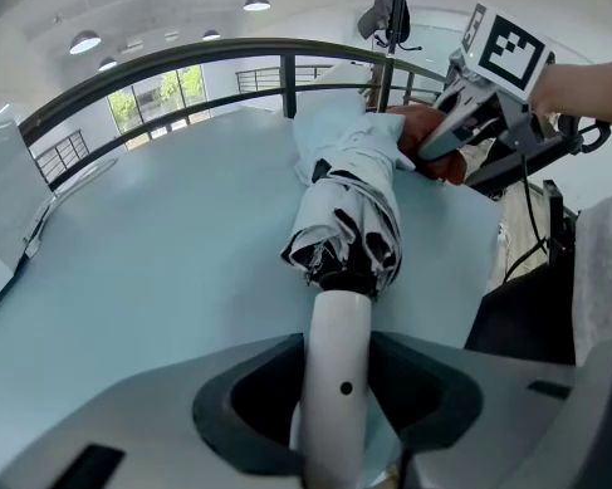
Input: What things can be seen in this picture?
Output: A folded pale umbrella, two grippers, a black-and-white square marker, a pale blue tabletop, dark railings, windows and ceiling lights.
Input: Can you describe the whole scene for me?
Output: A gripper in the foreground holds the white handle of a closed, pale umbrella over a light blue tabletop. On the right, a person's arm reaches in beside a second gripper with a black-and-white marker, near a reddish-brown object. Behind the table are dark railings, windows with greenery outside, and hanging ceiling lights.
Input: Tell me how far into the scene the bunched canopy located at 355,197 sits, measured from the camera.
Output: 10.3 centimeters
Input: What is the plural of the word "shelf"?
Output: Shelves
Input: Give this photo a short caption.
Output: Gripper holding a folded umbrella
